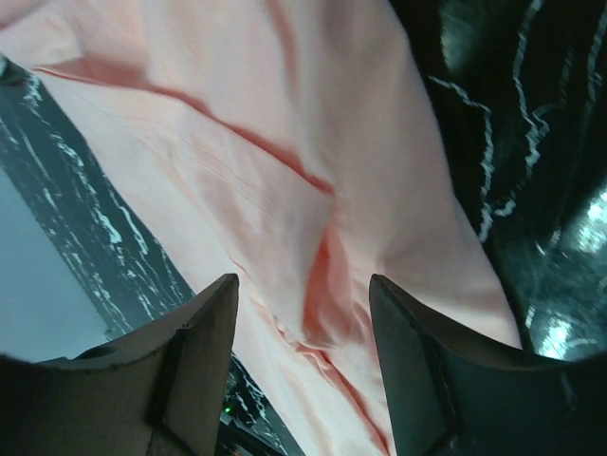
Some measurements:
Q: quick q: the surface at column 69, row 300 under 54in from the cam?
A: yep
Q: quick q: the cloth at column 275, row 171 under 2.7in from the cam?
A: nope
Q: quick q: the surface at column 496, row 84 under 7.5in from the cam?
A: yep
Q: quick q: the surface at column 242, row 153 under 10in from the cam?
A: yep
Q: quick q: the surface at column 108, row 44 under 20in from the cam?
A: yep
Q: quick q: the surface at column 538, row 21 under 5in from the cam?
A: yep
